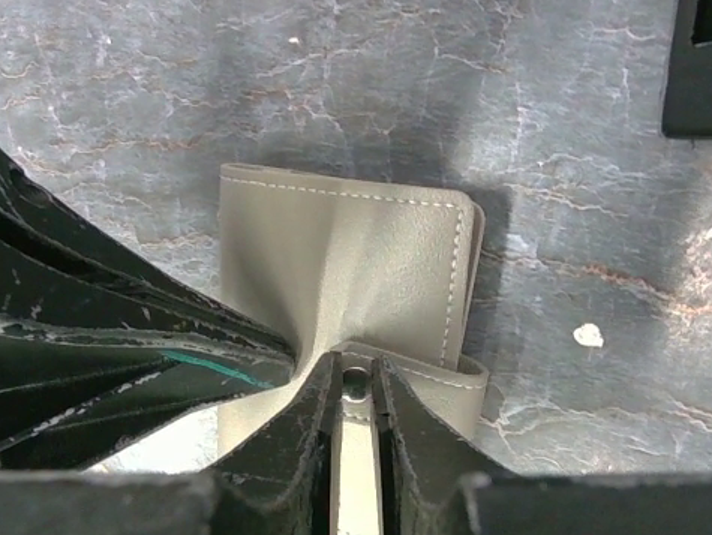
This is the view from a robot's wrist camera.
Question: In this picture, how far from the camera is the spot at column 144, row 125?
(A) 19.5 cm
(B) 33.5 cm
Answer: A

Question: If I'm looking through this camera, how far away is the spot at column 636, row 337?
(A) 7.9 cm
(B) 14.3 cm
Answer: B

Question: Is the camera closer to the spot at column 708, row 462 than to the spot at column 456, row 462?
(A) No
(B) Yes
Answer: A

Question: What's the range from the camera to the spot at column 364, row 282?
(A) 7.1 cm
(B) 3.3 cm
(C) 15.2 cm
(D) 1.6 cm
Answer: C

